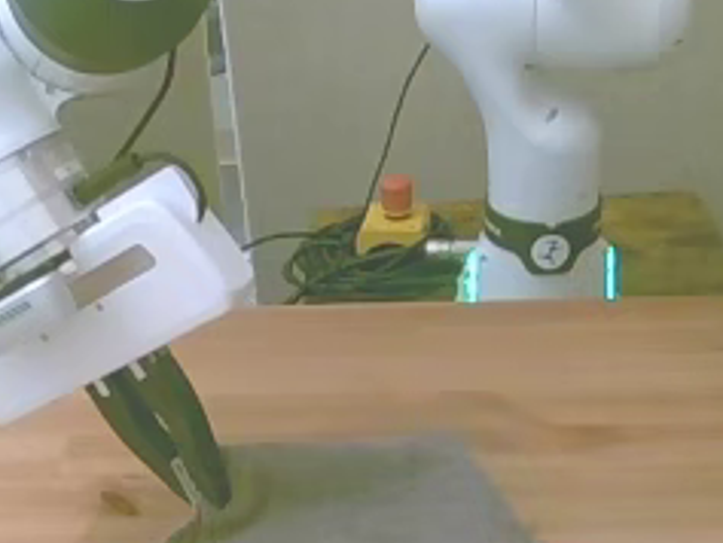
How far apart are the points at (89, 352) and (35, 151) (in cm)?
11.4
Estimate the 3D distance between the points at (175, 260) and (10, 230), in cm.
8.7
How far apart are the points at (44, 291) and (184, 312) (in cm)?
8.8
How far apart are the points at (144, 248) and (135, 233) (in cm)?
0.9
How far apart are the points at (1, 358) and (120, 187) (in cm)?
13.6
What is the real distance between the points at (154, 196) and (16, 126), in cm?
8.3
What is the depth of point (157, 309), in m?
0.640
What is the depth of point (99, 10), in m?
0.557
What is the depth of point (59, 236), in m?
0.641
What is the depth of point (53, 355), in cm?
67.8
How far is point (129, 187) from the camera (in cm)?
62.8
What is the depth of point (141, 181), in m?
0.623
